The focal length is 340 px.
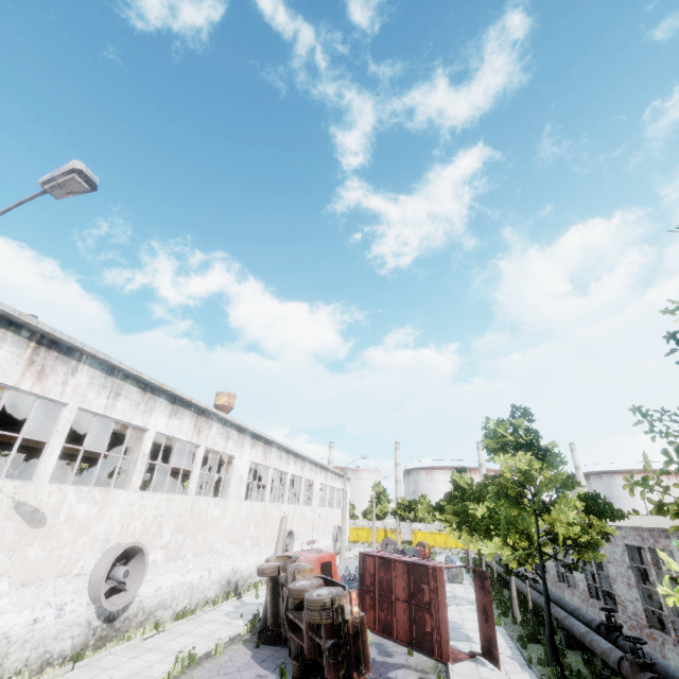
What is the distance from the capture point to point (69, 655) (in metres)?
11.7

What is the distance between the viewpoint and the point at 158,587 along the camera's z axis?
15625 mm

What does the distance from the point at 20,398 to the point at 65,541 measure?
5.76m

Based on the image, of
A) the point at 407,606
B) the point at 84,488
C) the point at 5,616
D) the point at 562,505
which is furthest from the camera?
the point at 407,606

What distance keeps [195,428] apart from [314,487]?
23.0 m

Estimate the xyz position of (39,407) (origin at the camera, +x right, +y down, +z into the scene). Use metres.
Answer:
(-12.29, 2.81, 13.92)

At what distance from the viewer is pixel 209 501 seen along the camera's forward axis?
19.7m

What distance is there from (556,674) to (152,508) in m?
16.9

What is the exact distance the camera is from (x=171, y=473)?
38781mm

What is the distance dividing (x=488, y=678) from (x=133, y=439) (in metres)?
19.0

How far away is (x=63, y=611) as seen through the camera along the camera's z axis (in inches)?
455

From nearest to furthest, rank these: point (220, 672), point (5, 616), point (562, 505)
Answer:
point (5, 616) < point (220, 672) < point (562, 505)

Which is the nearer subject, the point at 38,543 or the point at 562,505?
the point at 38,543

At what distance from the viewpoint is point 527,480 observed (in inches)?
544

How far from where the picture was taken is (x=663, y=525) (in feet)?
45.5

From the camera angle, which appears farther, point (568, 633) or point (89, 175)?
point (568, 633)

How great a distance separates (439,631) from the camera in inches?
531

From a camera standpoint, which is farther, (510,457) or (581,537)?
(510,457)

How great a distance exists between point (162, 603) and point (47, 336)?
13.2m

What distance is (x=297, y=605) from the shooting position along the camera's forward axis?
1136 cm

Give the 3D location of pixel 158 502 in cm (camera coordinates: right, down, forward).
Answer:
(-850, 765, 1595)

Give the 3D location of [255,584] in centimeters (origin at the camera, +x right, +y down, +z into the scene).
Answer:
(-586, 1699, 2359)

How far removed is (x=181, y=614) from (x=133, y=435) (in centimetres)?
915
